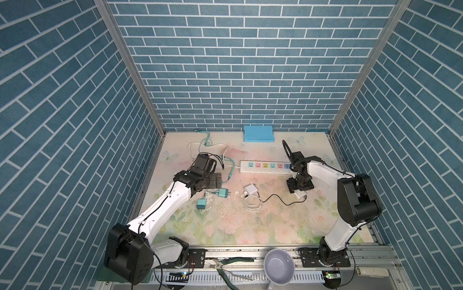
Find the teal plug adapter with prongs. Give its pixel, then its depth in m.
(223, 192), 0.923 m
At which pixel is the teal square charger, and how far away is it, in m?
(201, 203), 0.886 m
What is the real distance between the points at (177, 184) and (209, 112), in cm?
69.7
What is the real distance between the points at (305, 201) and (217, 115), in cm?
74.1
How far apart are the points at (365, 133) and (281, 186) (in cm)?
52.8
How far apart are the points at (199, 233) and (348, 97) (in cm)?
111.1
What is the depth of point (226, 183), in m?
0.989
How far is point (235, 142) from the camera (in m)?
1.182
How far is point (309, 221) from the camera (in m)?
0.861
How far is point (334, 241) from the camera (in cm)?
61.7
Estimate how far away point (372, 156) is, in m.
0.901
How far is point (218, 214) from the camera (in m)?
0.878
